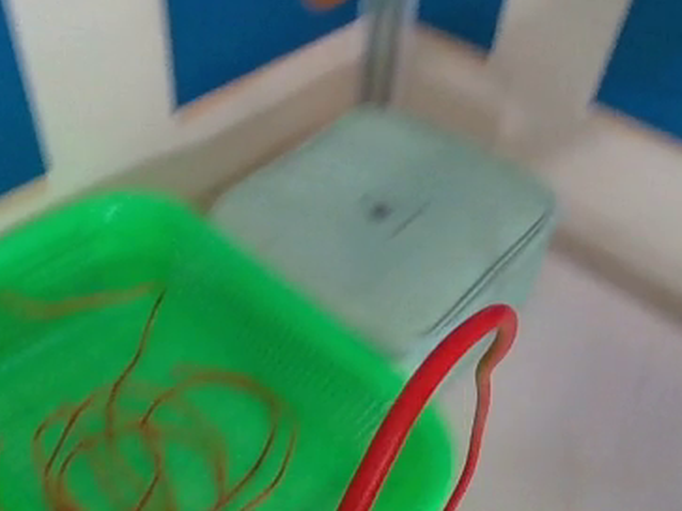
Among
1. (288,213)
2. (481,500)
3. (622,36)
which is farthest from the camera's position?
(622,36)

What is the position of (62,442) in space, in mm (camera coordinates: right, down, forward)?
(-208, 140, 537)

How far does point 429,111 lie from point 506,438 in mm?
405

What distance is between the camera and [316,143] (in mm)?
693

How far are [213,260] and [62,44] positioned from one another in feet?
0.619

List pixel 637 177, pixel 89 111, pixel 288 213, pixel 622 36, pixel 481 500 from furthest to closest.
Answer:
pixel 637 177, pixel 622 36, pixel 288 213, pixel 89 111, pixel 481 500

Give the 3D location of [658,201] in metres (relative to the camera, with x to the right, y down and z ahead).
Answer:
(0.300, -0.050, 0.713)

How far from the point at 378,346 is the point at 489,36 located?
0.378 meters

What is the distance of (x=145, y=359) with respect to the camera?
23.65 inches

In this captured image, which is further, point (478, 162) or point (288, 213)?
point (478, 162)

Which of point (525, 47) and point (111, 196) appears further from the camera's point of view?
point (525, 47)

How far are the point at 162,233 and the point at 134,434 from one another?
0.165m

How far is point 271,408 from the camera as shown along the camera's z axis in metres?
0.573

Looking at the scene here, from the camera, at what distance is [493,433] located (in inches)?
23.00

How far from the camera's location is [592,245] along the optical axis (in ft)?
2.571

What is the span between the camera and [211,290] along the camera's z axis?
59.2 centimetres

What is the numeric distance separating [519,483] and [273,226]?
0.279 m

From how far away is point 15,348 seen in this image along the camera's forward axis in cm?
58.8

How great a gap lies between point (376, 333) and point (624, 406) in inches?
9.34

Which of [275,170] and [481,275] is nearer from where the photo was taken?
[481,275]

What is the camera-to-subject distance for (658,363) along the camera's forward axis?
2.138ft

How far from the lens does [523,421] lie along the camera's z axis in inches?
23.39

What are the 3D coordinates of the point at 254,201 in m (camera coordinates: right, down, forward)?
(-0.073, -0.044, 0.626)
